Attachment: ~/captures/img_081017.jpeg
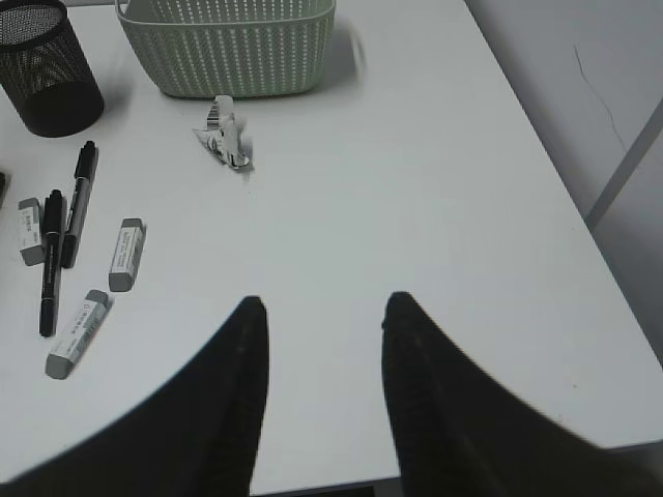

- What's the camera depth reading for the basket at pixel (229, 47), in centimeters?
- 44.9 cm
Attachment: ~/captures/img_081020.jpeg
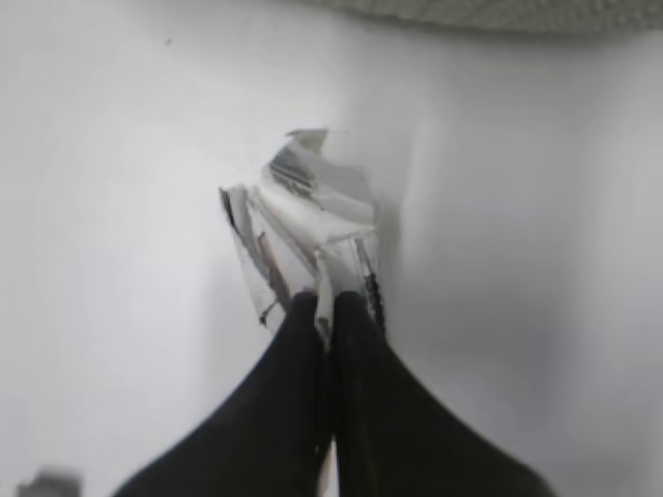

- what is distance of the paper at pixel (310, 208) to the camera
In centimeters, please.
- 13.4 cm
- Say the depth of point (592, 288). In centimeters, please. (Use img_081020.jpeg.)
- 14.6 cm
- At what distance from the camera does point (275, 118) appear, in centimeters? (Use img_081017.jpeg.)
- 49.1 cm
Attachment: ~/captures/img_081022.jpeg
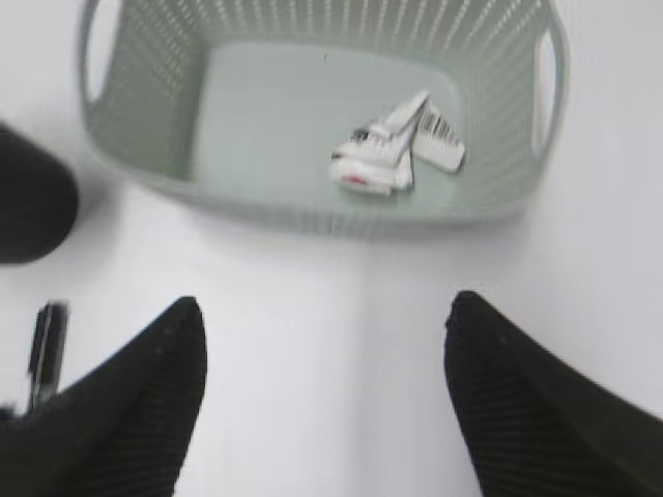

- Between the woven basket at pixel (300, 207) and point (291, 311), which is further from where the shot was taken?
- Point (291, 311)
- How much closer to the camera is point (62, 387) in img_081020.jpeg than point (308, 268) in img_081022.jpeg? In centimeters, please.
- 14.6 cm
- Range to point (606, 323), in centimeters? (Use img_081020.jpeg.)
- 14.8 cm
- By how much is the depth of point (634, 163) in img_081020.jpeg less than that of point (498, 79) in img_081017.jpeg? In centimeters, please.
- 38.4 cm
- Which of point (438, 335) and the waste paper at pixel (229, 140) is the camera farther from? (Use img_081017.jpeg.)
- The waste paper at pixel (229, 140)
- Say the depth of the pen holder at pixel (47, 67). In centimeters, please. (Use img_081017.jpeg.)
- 42.5 cm
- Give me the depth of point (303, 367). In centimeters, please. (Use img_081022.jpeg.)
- 28.3 cm
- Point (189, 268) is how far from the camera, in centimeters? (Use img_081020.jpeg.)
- 14.2 cm
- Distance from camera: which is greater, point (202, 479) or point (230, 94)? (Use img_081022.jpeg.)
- Point (230, 94)
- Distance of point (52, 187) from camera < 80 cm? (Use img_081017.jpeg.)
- Yes
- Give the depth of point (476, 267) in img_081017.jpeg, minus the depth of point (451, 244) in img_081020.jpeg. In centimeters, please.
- 24.3 cm
